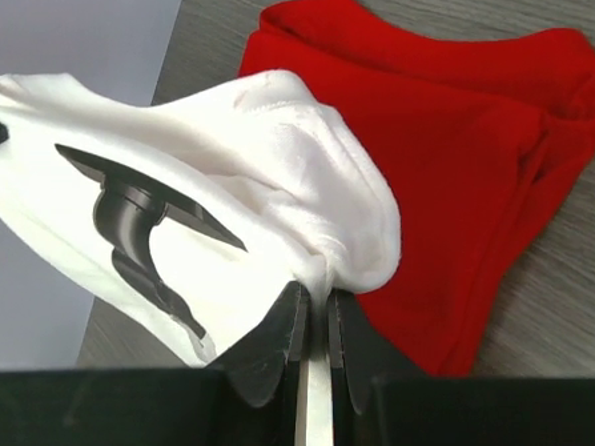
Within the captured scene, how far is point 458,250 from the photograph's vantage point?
24.8cm

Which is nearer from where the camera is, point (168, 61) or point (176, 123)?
point (176, 123)

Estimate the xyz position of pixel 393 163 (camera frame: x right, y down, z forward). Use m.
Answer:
(0.052, -0.032, 0.279)

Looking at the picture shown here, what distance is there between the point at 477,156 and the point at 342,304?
5.97 inches

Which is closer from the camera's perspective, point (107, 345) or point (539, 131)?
point (539, 131)

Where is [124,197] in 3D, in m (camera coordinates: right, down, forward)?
(-0.064, -0.009, 0.198)

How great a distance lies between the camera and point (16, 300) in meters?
0.553

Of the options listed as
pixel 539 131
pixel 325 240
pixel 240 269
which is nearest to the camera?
pixel 325 240

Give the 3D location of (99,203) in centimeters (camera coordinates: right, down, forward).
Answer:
(-7.8, -0.8, 21.0)

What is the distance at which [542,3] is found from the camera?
0.799 feet

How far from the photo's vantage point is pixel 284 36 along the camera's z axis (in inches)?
13.26

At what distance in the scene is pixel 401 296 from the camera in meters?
0.270

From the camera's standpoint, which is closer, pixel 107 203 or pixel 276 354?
pixel 276 354

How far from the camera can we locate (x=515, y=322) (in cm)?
24.9

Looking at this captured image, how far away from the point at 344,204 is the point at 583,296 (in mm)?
147

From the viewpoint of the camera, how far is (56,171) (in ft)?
0.756

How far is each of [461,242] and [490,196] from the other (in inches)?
1.04

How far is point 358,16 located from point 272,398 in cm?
28.9

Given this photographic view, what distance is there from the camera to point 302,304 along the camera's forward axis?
123 millimetres

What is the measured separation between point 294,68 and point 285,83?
0.169 meters

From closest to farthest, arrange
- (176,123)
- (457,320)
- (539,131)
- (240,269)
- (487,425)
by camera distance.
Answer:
(487,425) < (240,269) < (176,123) < (539,131) < (457,320)

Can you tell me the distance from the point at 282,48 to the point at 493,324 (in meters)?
0.211

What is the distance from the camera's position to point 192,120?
195 millimetres
